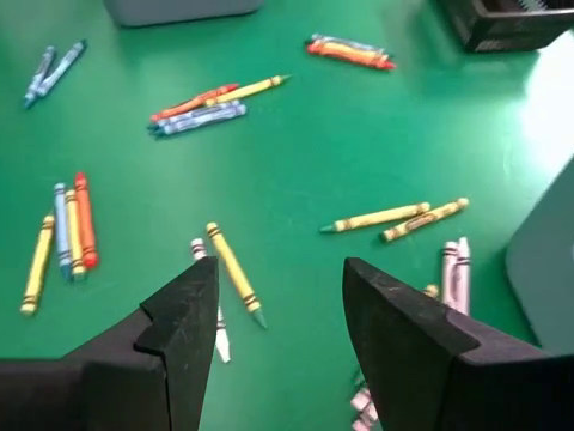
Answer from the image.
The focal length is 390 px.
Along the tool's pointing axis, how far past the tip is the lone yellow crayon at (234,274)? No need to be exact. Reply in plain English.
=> 16 centimetres or so.
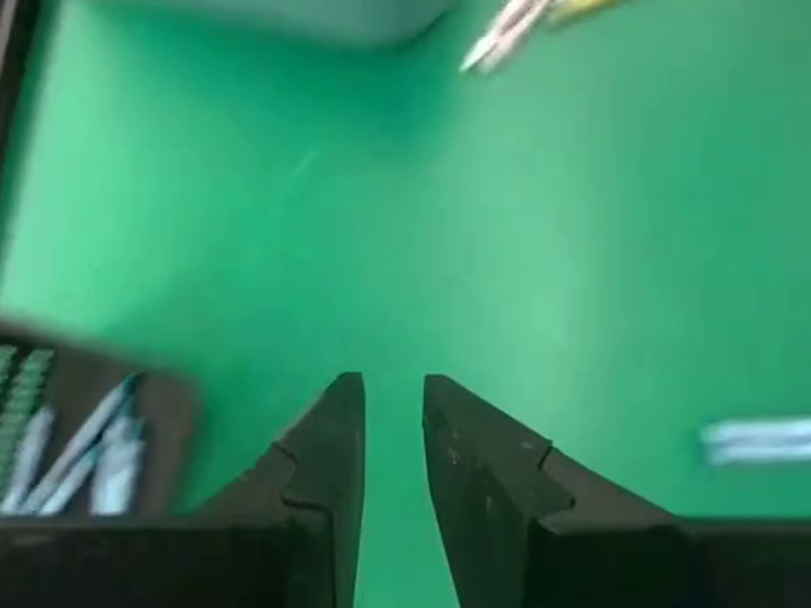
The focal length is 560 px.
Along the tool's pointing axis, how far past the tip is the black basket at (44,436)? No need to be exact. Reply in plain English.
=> 15 centimetres or so.
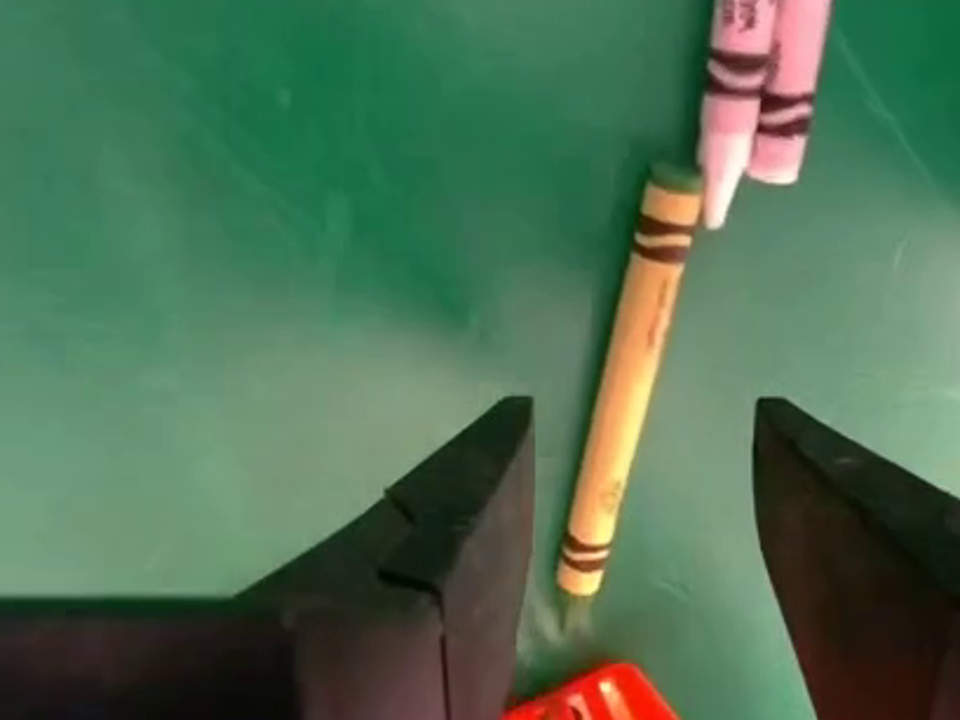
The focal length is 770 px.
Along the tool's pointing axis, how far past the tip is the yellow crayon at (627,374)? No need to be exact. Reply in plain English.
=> 2 centimetres or so.
